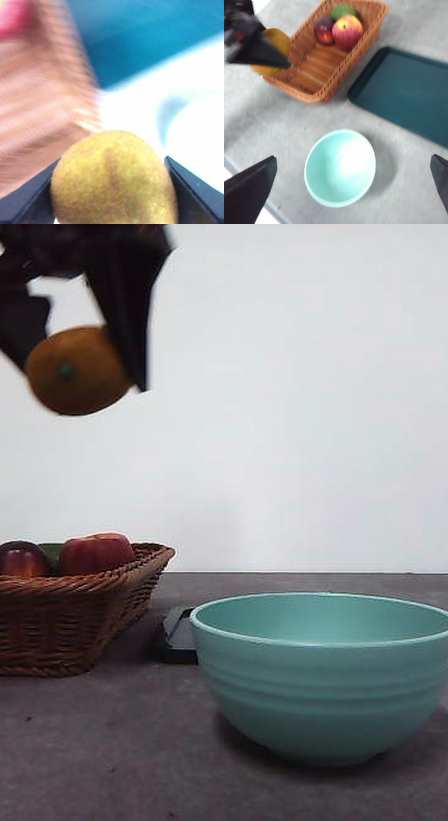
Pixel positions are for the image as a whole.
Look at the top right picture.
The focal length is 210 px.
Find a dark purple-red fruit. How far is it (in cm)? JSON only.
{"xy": [324, 29], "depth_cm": 49.5}
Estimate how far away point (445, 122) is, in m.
0.37
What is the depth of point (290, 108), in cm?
49.6
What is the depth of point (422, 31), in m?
0.49
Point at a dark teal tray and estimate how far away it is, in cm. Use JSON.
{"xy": [430, 100], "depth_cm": 39.5}
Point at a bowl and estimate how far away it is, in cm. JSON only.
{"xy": [339, 168], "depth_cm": 39.0}
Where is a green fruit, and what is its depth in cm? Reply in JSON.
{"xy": [343, 10], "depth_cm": 50.1}
